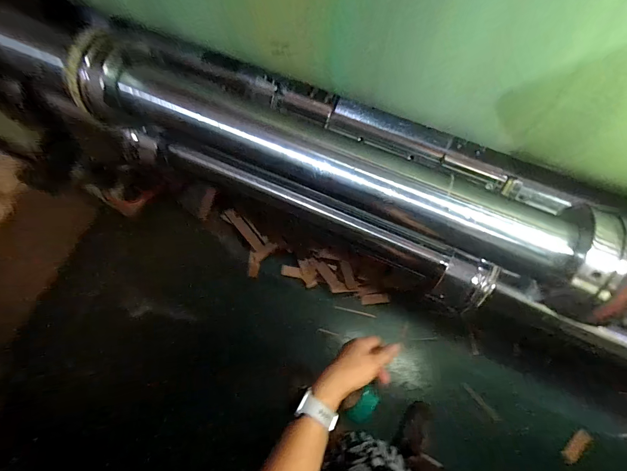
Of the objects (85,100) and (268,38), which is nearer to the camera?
(268,38)

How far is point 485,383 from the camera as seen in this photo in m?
1.196

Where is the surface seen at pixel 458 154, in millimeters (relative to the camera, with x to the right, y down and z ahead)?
(254, -142, 572)

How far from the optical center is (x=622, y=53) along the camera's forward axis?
0.942ft

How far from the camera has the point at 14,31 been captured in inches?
20.59

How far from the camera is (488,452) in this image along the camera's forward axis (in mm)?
1121

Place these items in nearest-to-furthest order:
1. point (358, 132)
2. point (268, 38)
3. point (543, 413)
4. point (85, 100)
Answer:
point (268, 38) < point (85, 100) < point (358, 132) < point (543, 413)

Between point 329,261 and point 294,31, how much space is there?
39.59 inches

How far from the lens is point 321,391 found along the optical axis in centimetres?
40.8

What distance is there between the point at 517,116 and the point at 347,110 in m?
0.320

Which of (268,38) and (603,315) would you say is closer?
(603,315)

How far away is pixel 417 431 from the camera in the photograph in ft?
3.728

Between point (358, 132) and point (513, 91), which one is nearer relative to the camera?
point (513, 91)

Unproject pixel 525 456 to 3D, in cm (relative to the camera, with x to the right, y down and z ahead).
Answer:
(71.7, 74.5, 110.3)

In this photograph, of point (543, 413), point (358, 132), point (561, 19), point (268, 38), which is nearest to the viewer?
point (561, 19)

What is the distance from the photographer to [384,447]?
0.686 m

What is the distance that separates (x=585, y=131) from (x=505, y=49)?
0.124 meters

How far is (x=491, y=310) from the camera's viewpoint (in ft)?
4.010

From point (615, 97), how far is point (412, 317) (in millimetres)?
1052

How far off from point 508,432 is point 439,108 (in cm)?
123.3

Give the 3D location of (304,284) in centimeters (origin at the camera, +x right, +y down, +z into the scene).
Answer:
(-3.8, 20.3, 134.6)

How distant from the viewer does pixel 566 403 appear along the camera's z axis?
1.113 m

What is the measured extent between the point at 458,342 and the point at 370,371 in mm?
958
